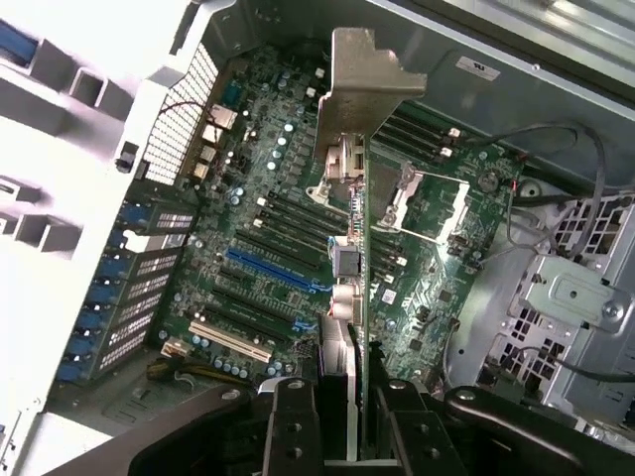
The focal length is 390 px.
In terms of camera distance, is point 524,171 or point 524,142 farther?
point 524,171

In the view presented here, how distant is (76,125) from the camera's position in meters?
0.402

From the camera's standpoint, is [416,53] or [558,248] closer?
[416,53]

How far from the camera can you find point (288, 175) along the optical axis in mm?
389

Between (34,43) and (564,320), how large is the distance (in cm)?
53.4

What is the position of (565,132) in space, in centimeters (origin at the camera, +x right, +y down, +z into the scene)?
(20.2, -9.0, 31.4)

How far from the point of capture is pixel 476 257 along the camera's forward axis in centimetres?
39.8

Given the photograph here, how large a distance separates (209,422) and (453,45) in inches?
10.58

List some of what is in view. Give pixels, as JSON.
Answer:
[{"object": "gpu", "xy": [359, 99]}]

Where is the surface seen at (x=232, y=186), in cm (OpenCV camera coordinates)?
(-8.4, -5.6, 39.1)

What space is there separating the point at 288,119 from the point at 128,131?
0.180m

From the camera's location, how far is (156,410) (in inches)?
11.91

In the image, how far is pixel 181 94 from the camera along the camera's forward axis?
0.967 feet

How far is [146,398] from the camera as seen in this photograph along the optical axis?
31.2cm

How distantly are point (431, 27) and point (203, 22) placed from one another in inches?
5.79

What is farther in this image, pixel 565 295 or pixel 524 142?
pixel 524 142

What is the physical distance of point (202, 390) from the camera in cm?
35.9

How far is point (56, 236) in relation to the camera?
382 mm
